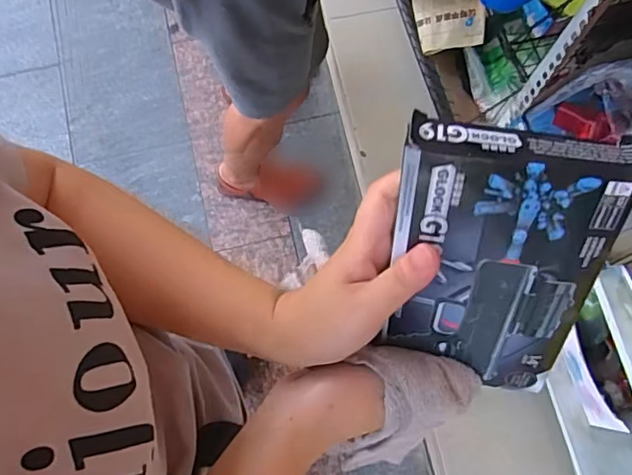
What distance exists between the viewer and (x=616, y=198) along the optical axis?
9.62 inches

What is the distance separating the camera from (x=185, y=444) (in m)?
0.348

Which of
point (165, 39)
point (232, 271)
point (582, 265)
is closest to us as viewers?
point (582, 265)

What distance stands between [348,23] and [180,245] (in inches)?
45.71

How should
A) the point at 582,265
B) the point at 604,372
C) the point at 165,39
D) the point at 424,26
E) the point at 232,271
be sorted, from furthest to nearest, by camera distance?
the point at 165,39
the point at 424,26
the point at 604,372
the point at 232,271
the point at 582,265

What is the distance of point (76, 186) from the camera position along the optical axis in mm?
361

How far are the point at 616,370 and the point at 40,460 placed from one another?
41.87 inches

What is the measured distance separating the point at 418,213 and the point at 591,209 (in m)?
0.081

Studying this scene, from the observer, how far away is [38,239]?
25.4 cm

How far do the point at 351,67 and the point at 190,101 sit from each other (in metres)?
0.451

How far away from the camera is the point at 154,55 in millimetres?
1538

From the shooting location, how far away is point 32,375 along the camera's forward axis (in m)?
0.223

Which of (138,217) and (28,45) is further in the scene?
(28,45)

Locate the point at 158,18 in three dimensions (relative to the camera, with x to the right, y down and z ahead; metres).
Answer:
(-0.442, -0.615, 1.558)

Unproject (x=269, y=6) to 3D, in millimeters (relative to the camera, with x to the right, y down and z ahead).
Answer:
(-54, -272, 646)

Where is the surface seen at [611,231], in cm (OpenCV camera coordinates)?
(14.2, -0.3, 25.7)

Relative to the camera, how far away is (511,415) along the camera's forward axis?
3.728 feet

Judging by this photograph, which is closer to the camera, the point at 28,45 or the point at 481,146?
the point at 481,146

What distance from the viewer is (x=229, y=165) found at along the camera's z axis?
4.529ft

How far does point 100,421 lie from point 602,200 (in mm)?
247

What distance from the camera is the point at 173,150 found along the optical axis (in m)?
1.499

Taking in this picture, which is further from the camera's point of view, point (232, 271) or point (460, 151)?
point (232, 271)

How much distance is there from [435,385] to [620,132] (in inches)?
20.92
